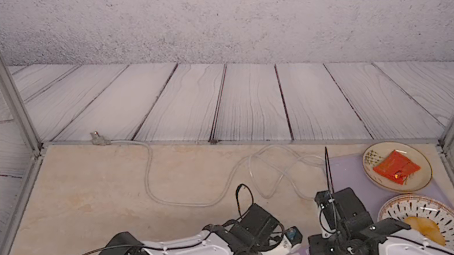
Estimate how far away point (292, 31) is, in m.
1.010
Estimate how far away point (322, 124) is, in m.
1.228
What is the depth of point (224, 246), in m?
0.689
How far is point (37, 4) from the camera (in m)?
0.961
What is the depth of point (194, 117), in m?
1.206
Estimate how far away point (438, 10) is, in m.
0.973
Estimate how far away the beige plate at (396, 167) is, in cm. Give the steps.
Endpoints: (361, 167), (432, 167)
Real span ≈ 18.0 cm
Span in pixels = 432 − 361 = 71 px
Focal length ≈ 440 px
Depth = focal length × real span ÷ span in pixels = 440 × 18.0 ÷ 71 = 111.5 cm
